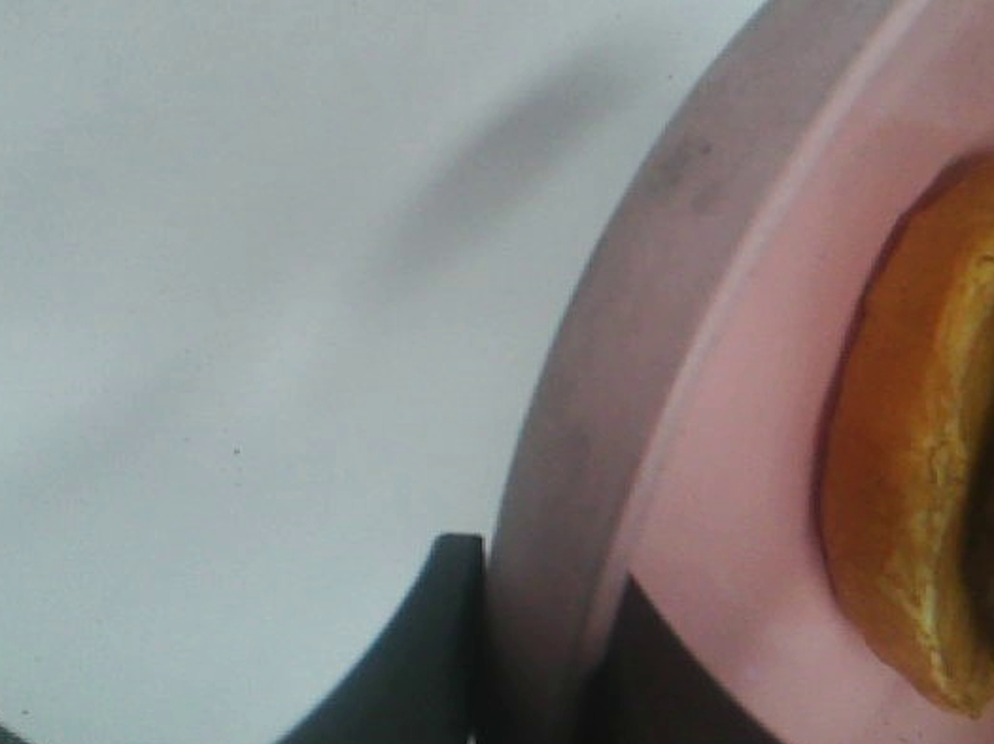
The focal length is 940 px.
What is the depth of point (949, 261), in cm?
13.3
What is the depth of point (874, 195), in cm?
13.5
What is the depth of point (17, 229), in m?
0.192
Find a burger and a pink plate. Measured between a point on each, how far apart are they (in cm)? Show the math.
Burger: pixel (974, 505), depth ≈ 13.3 cm
Pink plate: pixel (872, 33), depth ≈ 7.6 cm
Difference in the image plane ≈ 5.8 cm
Depth difference = 13.3 − 7.6 = 5.7 cm
Straight-line distance = √(difference in the image plane² + depth difference²) = √(5.8² + 5.7²) = 8.1 cm
